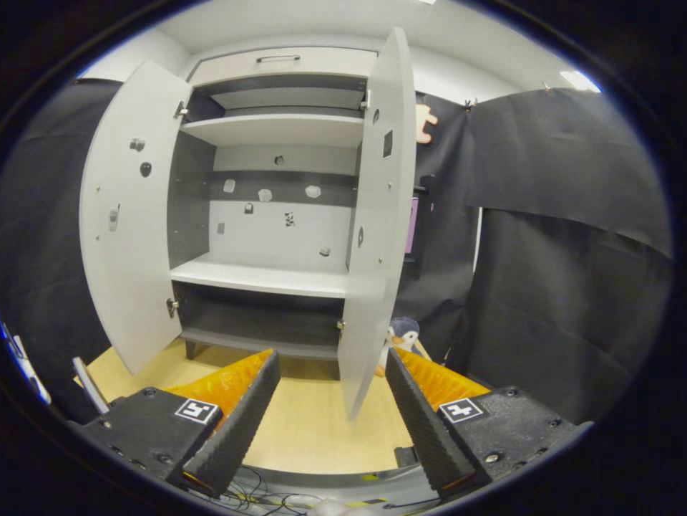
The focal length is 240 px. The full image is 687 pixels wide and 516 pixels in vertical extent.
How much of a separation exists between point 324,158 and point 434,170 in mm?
588

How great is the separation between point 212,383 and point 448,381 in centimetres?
12.2

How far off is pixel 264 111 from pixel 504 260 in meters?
1.13

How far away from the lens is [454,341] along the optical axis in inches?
43.99

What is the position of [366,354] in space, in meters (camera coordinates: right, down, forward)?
(0.035, 0.155, 0.300)

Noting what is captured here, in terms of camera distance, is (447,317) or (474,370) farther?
(447,317)

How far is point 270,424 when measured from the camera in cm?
39.9

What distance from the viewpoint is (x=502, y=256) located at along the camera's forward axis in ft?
2.66

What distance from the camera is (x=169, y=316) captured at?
1.481 ft

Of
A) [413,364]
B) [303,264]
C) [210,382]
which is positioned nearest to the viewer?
[210,382]

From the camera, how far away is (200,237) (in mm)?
626

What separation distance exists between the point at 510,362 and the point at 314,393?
82.5 centimetres

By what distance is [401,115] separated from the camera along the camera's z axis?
0.21 metres

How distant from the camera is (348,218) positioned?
731mm

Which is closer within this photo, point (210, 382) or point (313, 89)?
point (210, 382)

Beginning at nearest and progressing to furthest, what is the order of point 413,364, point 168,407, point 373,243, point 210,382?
point 168,407, point 210,382, point 413,364, point 373,243

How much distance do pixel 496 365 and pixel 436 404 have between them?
105.3 centimetres

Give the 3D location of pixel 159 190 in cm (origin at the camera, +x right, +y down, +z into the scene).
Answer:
(-41.3, -18.0, 37.4)

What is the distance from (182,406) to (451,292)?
1.27 meters

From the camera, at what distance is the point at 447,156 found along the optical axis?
95.0 centimetres

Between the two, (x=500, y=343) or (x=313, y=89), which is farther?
(x=500, y=343)

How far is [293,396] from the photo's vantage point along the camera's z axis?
1.690 feet

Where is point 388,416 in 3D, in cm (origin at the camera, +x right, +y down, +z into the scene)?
(13.2, 48.0, 47.0)
